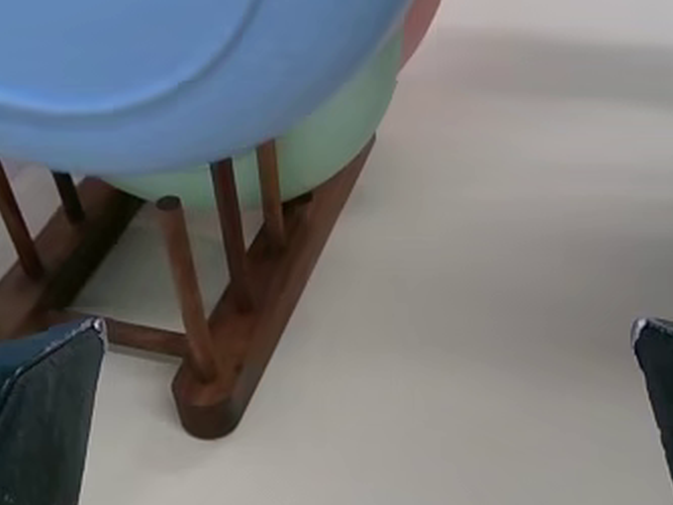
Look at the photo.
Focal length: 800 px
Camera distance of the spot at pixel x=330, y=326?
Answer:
The spot at pixel x=330, y=326 sits about 324 millimeters away.
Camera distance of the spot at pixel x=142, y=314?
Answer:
The spot at pixel x=142, y=314 sits about 336 millimeters away.
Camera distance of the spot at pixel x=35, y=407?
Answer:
The spot at pixel x=35, y=407 sits about 77 millimeters away.
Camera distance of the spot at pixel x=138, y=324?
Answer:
The spot at pixel x=138, y=324 sits about 331 millimeters away.
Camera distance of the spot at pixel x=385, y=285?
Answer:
The spot at pixel x=385, y=285 sits about 341 millimeters away.
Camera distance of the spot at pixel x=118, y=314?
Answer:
The spot at pixel x=118, y=314 sits about 336 millimeters away.
